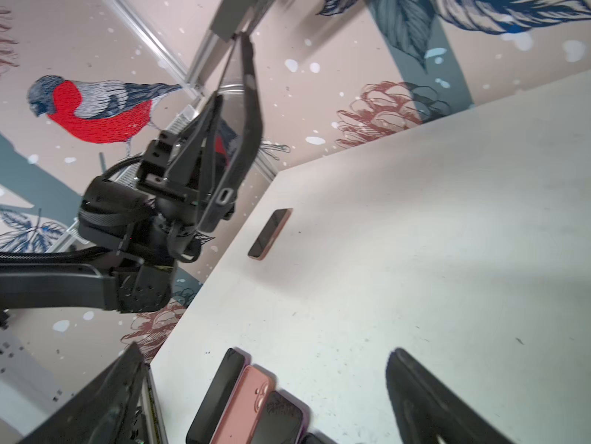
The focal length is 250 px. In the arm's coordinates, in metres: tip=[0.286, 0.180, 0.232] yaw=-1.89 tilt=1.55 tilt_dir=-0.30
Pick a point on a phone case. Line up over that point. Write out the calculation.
Phone case: pixel (255, 386)
Spot straight below the gripper: below the picture
Gap right in the picture ≈ -0.207 m
Gap up in the picture ≈ 0.160 m
Picture right, in the arm's axes = (cos(yaw), sin(yaw)) = (cos(-1.89), sin(-1.89)) = (-0.314, -0.949)
Picture up, in the arm's axes = (-sin(yaw), cos(yaw)) = (0.949, -0.314)
Move = gap right × picture right + gap up × picture up = -0.207 × (-0.314, -0.949) + 0.160 × (0.949, -0.314) = (0.217, 0.146) m
Goal = tip + move = (0.286, 0.180) + (0.217, 0.146) = (0.503, 0.326) m
Distance to move = √(0.217² + 0.146²) = 0.262 m
Lined up to begin with (within 0.02 m)? 0.262 ≥ 0.02, so no
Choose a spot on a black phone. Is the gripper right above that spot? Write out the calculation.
Black phone: pixel (205, 421)
Spot straight below the gripper: below the picture
Gap right in the picture ≈ -0.316 m
Gap up in the picture ≈ 0.149 m
Picture right, in the arm's axes = (cos(yaw), sin(yaw)) = (cos(-1.89), sin(-1.89)) = (-0.314, -0.949)
Picture up, in the arm's axes = (-sin(yaw), cos(yaw)) = (0.949, -0.314)
Move = gap right × picture right + gap up × picture up = -0.316 × (-0.314, -0.949) + 0.149 × (0.949, -0.314) = (0.241, 0.253) m
Goal = tip + move = (0.286, 0.180) + (0.241, 0.253) = (0.527, 0.433) m
Distance to move = √(0.241² + 0.253²) = 0.349 m
Lined up (within 0.02 m)? 0.349 ≥ 0.02, so no
